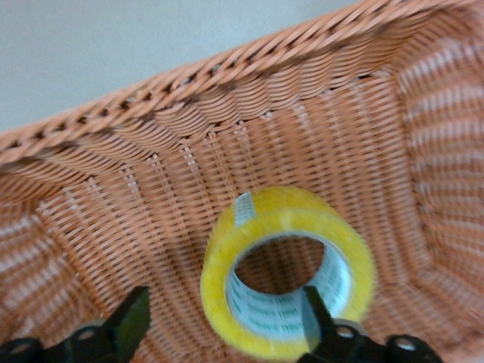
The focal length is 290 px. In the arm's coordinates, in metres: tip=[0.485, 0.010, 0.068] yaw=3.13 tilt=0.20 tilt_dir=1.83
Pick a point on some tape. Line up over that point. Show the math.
Tape: pixel (227, 303)
Where the gripper would land: (226, 284)
Error right in the picture ≈ 0.001 m
Error up in the picture ≈ -0.015 m
Picture right, in the arm's axes = (cos(yaw), sin(yaw)) = (cos(3.13), sin(3.13)) = (-1.000, 0.012)
Picture up, in the arm's axes = (-sin(yaw), cos(yaw)) = (-0.012, -1.000)
Move = error right × picture right + error up × picture up = 0.001 × (-1.000, 0.012) + (-0.015) × (-0.012, -1.000) = (-0.001, 0.015) m
Goal = tip + move = (0.485, 0.010) + (-0.001, 0.015) = (0.484, 0.025) m
Length of the move = √((-0.001)² + 0.015²) = 0.015 m
Lined up before moving (within 0.02 m)? 0.015 < 0.02, so yes
